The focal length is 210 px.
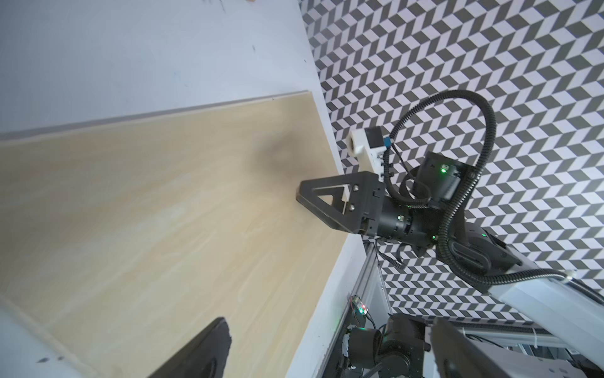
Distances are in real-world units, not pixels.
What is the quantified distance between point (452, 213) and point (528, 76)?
379 millimetres

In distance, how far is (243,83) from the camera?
30.3 centimetres

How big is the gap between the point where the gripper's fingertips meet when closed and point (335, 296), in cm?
38.9

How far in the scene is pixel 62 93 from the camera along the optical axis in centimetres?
14.4

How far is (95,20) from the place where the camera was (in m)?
0.17

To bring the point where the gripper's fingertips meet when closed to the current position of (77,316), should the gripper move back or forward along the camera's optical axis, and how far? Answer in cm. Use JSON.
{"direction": "forward", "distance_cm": 3.9}

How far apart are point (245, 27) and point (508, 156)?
0.58 meters

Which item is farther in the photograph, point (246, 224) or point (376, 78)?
point (376, 78)

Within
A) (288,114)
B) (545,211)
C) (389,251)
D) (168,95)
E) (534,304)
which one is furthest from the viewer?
(389,251)

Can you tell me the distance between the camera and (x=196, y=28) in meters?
0.25

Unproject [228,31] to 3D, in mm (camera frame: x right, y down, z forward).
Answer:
(-119, -217, 294)

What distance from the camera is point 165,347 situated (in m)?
0.17

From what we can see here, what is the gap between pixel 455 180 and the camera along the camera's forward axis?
25.5cm

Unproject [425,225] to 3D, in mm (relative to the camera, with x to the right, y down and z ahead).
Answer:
(142, 33, 270)

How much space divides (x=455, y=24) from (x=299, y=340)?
2.039 feet

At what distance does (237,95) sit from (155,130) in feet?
0.43

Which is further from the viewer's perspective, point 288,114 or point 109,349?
point 288,114

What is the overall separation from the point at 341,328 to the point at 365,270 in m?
0.23

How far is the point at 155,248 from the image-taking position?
176 mm

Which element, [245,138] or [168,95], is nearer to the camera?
[168,95]

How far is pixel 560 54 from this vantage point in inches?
14.97

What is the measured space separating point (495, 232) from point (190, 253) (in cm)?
67.6

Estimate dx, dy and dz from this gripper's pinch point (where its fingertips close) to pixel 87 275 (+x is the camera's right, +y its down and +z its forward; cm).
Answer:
(-15.1, -0.3, 4.5)

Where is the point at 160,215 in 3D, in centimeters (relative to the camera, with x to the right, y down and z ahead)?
(-13.4, 1.5, 18.4)

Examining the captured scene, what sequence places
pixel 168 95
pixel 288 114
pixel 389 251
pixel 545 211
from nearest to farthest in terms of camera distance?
1. pixel 168 95
2. pixel 288 114
3. pixel 545 211
4. pixel 389 251

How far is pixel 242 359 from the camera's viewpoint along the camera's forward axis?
9.27 inches

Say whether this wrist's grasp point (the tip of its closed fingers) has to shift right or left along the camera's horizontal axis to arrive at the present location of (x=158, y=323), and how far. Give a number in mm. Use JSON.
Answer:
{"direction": "left", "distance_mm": 127}
